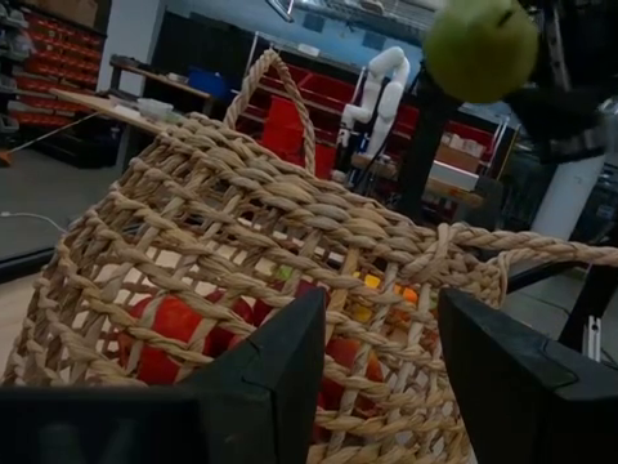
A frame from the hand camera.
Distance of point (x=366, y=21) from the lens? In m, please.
The camera is 4.356 metres from point (x=366, y=21).
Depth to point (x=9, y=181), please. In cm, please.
I'd estimate 317.3 centimetres.
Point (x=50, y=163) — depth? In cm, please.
Roughly 382.6 centimetres from the viewpoint.
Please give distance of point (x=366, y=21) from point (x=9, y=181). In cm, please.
Somewhere around 351.1 centimetres.
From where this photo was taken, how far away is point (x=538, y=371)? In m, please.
I'd say 0.061 metres.
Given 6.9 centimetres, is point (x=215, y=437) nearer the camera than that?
yes
